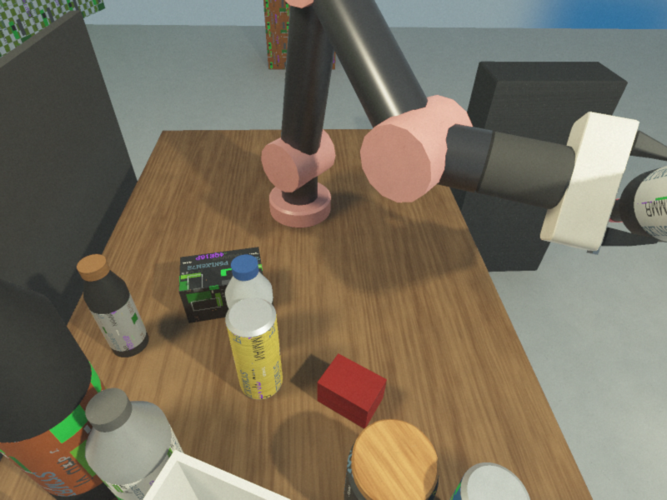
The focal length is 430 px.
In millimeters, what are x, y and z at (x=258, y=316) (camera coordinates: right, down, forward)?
(-78, 70, 452)

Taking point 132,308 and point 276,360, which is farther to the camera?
point 132,308

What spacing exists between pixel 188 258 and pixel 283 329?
167 mm

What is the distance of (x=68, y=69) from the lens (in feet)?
2.66

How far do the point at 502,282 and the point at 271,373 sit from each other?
142.6 cm

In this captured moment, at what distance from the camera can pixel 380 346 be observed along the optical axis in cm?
58.8

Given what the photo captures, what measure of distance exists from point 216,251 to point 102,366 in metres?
0.24

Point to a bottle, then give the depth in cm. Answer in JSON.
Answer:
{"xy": [127, 442], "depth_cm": 34.2}

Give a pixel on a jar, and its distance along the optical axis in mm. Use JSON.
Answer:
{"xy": [392, 463], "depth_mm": 376}

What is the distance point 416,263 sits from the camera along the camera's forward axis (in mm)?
710

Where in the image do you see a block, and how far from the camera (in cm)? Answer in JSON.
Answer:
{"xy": [351, 390], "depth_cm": 49.0}

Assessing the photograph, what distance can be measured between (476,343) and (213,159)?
65.9 cm

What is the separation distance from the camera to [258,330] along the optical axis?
439mm

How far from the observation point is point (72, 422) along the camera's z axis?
0.35m

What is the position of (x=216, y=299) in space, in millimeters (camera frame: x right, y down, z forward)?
(-160, 68, 589)

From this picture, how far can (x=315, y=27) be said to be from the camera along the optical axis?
0.55m

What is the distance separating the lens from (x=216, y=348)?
22.78 inches

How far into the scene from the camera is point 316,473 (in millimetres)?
464

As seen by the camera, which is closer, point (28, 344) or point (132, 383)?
point (28, 344)

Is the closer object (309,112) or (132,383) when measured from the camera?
(132,383)
